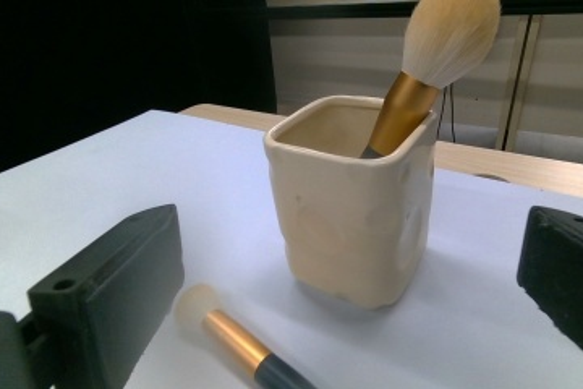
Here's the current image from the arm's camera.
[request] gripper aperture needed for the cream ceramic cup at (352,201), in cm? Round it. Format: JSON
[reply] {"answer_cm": 9}
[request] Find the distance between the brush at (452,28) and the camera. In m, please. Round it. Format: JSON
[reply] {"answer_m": 0.16}
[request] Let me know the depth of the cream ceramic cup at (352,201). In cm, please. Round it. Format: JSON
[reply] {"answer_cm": 17}
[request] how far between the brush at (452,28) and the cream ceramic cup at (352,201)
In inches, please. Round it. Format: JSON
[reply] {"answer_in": 4}
